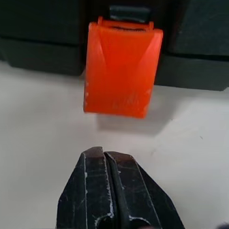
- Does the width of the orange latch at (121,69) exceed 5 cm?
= No
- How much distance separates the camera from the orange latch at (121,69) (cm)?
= 9.5
